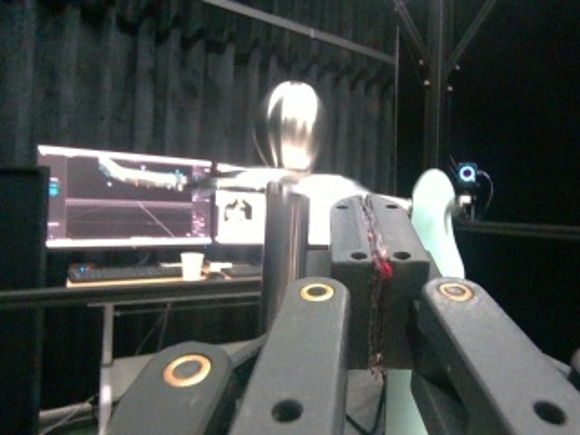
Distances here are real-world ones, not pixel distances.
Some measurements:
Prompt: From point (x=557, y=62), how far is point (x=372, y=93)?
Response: Approximately 1.47 metres

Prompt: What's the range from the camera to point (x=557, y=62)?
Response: Approximately 1.13 metres

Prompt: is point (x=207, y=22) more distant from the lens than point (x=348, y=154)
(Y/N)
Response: N

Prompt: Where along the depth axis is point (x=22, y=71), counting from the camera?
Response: Approximately 1.74 metres

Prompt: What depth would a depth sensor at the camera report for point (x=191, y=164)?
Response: Approximately 1.63 metres

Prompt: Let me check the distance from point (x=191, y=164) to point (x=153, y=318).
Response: Approximately 0.75 metres

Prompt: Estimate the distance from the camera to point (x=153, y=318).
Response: Approximately 1.86 metres

